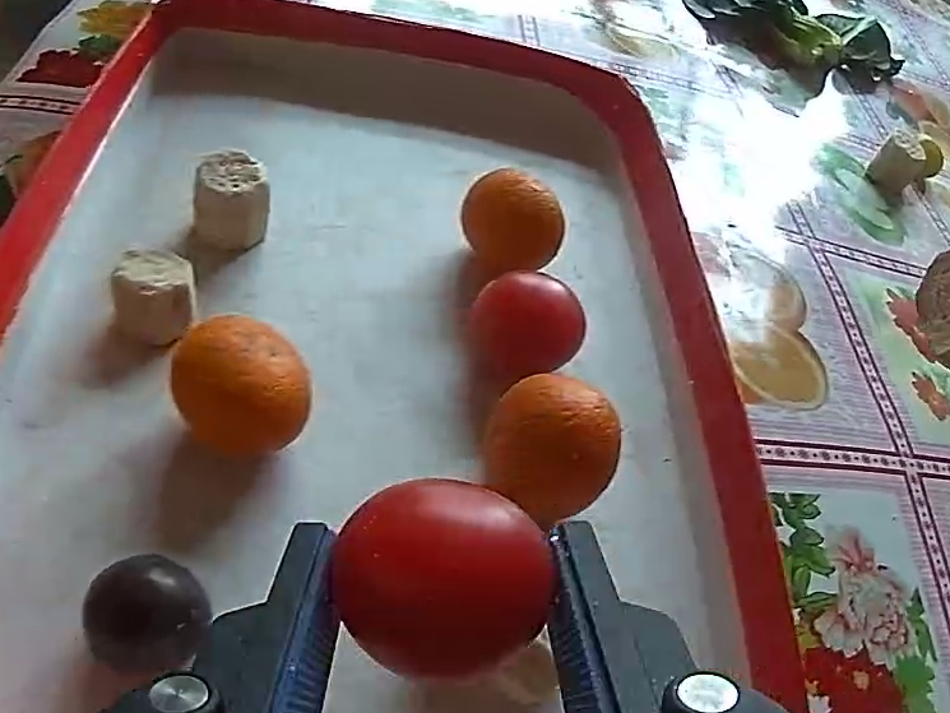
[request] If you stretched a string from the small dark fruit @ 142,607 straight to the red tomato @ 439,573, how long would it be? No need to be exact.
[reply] About 7 centimeters apart.
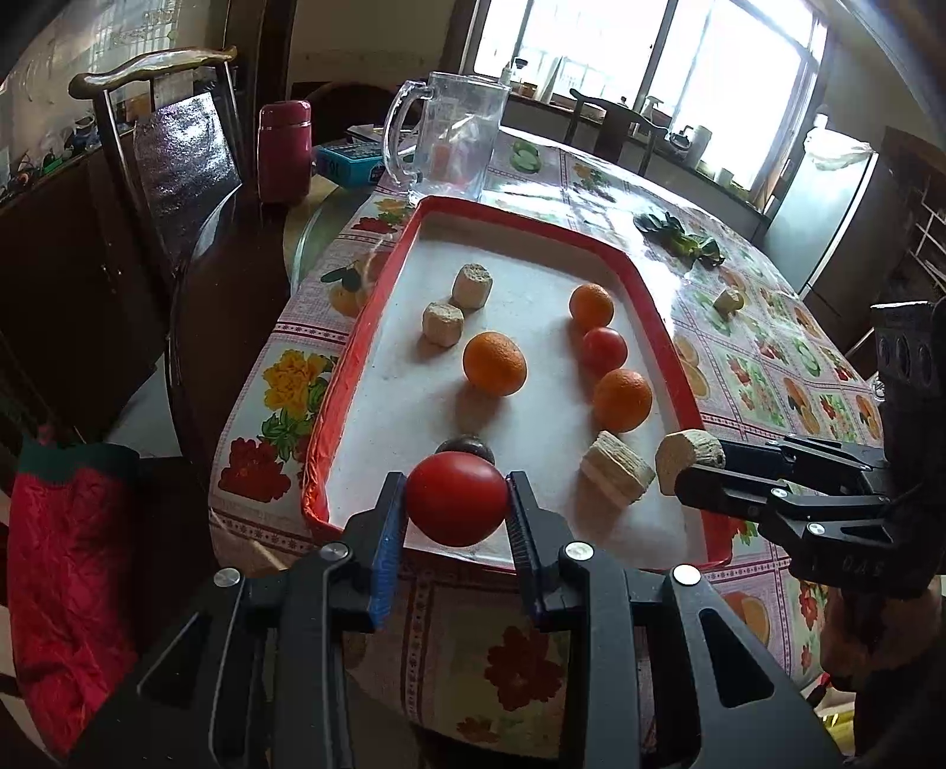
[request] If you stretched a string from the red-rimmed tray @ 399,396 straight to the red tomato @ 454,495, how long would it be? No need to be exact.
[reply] About 10 centimeters apart.
